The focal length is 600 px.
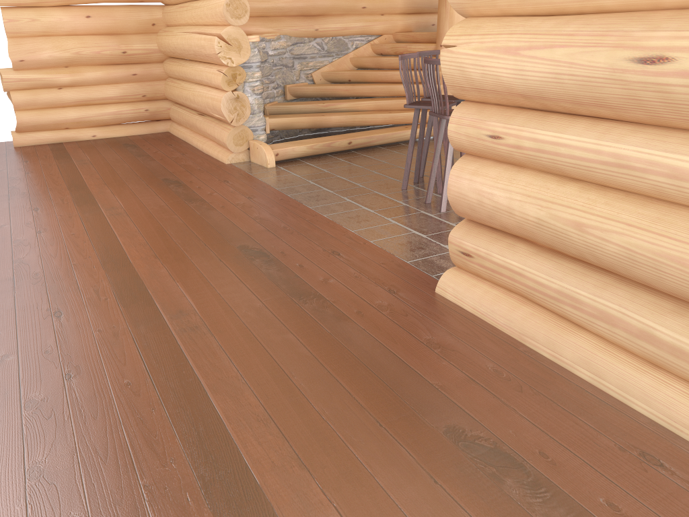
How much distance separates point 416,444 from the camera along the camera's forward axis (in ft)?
8.04

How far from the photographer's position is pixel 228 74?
7.19 metres

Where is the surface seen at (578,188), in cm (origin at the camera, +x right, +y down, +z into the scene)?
(111, -33, 284)

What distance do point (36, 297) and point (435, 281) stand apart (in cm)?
263

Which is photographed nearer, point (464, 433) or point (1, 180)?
point (464, 433)

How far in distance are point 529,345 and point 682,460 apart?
96 centimetres

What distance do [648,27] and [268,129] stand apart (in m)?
5.96

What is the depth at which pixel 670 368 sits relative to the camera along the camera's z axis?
2.55 meters

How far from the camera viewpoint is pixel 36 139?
9.17 m

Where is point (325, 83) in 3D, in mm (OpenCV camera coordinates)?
(-286, -2705, 9209)

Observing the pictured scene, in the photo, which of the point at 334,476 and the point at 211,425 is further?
the point at 211,425

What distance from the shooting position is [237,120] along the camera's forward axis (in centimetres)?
735

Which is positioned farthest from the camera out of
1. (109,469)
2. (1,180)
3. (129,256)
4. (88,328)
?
(1,180)

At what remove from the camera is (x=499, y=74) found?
9.93 ft

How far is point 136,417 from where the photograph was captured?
2679mm

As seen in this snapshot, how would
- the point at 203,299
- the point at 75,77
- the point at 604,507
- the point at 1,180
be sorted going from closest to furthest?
the point at 604,507
the point at 203,299
the point at 1,180
the point at 75,77

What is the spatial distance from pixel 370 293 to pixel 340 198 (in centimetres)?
227

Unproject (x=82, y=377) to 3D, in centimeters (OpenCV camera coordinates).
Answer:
(-132, 60, 300)

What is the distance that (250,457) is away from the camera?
2408 mm

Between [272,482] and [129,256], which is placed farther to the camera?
[129,256]

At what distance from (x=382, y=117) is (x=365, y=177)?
6.61ft

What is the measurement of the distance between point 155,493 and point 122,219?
147 inches

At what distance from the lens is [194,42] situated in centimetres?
758
